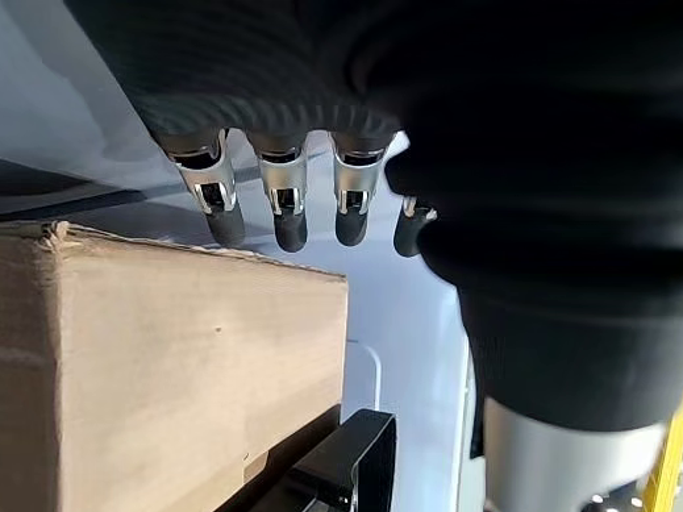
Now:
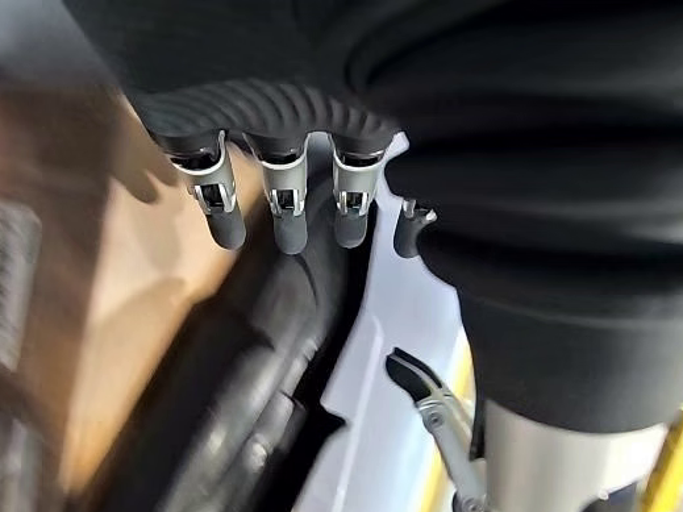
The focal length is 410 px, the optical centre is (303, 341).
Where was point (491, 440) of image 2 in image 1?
on the gripper
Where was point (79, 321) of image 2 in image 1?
[43, 510]
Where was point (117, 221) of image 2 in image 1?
[66, 387]
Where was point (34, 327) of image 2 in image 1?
out of view
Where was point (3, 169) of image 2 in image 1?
out of view
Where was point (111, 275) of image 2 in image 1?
[71, 449]
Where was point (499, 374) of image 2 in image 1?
on the gripper
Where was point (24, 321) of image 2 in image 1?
out of view
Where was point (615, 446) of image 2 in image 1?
on the gripper
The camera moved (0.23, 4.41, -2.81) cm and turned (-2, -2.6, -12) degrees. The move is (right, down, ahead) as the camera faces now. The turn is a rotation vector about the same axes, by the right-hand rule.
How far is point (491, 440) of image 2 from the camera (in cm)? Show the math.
Match in image 1: it moves with the camera, so can't triangulate
Estimated depth ≈ 7.6 cm
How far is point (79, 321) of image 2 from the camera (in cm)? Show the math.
Match in image 1: (43, 510)
Lens distortion: small
Without the rotation = (43, 510) rotated by (2, 2.6, 12) degrees = (44, 436)
Parallax in y = 436 − 321 = 115 px
Pixels from centre = 436 − 341 = 95 px
Depth = (focal length × move down − pixels from centre × move ahead) ÷ parallax = (410 × 4.41 − 95 × (-2.81)) ÷ 115 = (1808.1 − (-266.95)) ÷ 115 = 2075.05 ÷ 115 = 18.0 cm
